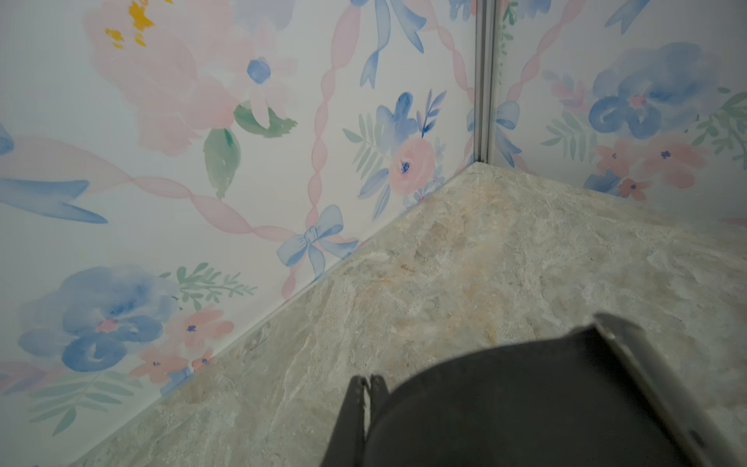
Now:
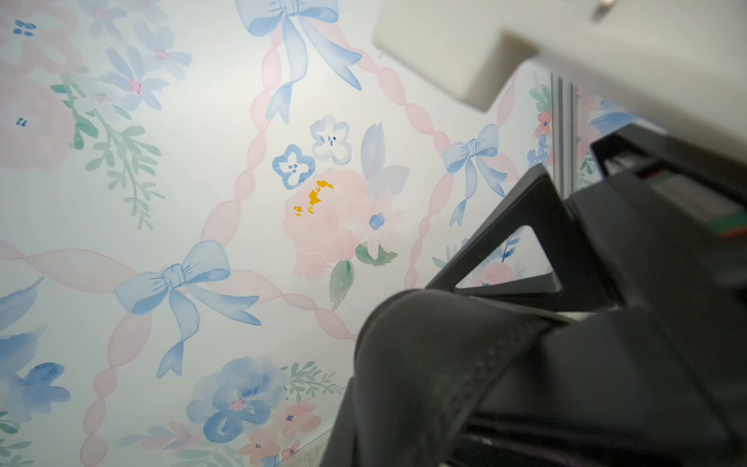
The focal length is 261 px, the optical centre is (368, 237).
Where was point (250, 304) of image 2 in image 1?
[76, 193]
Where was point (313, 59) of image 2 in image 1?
out of view
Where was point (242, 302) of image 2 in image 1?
[59, 191]
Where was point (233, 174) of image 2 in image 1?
out of view
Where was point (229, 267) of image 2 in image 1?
[8, 133]
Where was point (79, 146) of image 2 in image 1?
out of view
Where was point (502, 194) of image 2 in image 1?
[421, 48]
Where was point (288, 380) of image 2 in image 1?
[175, 287]
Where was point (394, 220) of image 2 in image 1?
[285, 72]
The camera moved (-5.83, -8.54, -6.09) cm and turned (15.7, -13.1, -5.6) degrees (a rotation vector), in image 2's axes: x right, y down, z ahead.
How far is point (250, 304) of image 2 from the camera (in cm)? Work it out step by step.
Match in image 1: (76, 193)
Lens distortion: small
Without the rotation = (76, 193) rotated by (-15.7, 13.1, 5.6) degrees = (189, 246)
Parallax in x = 189 − 250 = -61 px
Pixels from centre = 189 − 368 = -179 px
Depth = (focal length × move right − pixels from centre × move ahead) ÷ parallax = (261 × (-5.83) − (-179) × (-6.09)) ÷ (-61) = (-1521.63 − 1090.11) ÷ (-61) = -2611.74 ÷ (-61) = 42.8 cm
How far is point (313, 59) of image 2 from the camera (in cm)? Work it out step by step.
Match in image 1: out of view, so can't triangulate
Depth by eye ≈ 38.8 cm
